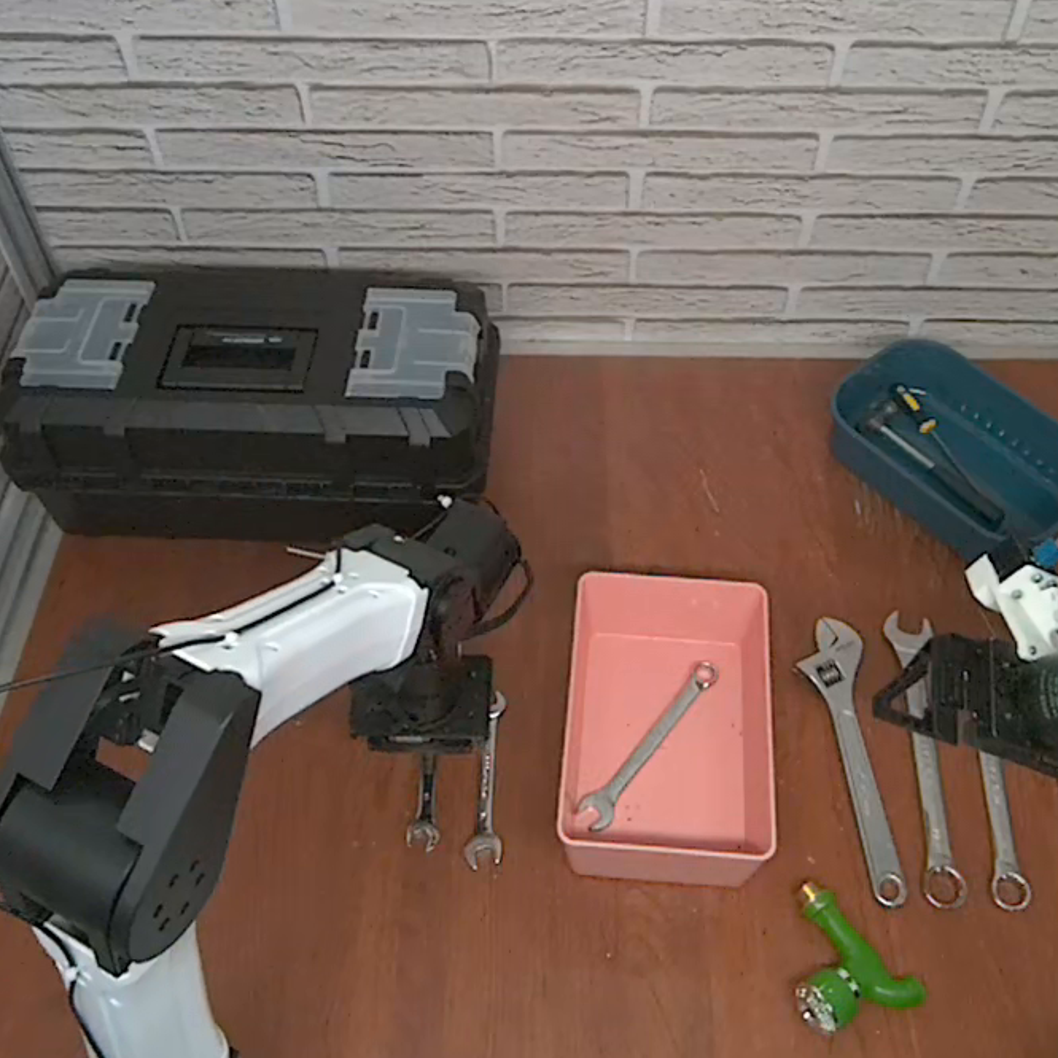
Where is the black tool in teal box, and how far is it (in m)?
(902, 412), 1.170 m
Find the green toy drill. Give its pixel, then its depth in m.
(828, 1001), 0.792 m
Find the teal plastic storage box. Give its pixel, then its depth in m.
(998, 479), 1.142 m
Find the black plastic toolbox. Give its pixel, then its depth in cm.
(376, 403), 96.1 cm
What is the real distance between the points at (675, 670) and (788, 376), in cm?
38.3
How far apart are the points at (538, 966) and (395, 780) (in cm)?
18.7
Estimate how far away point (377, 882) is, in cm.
87.7
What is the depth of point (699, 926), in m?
0.86
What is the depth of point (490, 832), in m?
0.90
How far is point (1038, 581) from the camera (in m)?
0.76
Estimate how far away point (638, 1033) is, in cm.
81.4
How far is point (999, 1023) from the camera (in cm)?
81.9
